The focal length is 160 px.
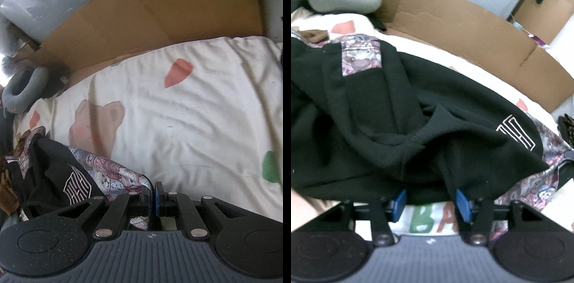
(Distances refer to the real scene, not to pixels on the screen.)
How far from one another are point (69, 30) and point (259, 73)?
1.762 feet

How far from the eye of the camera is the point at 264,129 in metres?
0.17

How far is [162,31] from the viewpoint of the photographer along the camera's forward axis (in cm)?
32.2

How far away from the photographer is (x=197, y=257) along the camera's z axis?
41 millimetres

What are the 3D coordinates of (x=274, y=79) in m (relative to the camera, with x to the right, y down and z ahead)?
(0.206, -0.102, 0.175)

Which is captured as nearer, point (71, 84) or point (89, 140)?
point (89, 140)

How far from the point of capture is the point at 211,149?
20.9cm

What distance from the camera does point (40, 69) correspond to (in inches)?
22.13

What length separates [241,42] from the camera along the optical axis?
0.746ft

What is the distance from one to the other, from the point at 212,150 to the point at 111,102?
0.25 metres

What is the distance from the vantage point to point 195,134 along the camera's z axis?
0.23 meters

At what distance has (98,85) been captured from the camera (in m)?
0.42

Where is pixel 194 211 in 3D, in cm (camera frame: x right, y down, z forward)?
(2.5, 3.4, 7.0)

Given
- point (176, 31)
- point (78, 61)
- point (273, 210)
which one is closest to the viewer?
point (273, 210)

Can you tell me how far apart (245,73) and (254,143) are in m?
0.11

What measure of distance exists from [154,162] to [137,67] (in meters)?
0.25

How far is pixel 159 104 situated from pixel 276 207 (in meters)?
0.25

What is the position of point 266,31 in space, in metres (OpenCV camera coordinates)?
(0.252, -0.237, 0.199)

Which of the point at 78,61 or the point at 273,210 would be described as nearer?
the point at 273,210

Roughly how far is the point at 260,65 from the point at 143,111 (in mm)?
229

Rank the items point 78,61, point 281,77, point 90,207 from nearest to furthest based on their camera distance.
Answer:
point 90,207 → point 281,77 → point 78,61

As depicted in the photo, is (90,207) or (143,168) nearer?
(90,207)

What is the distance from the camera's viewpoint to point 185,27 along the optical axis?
28.9 cm
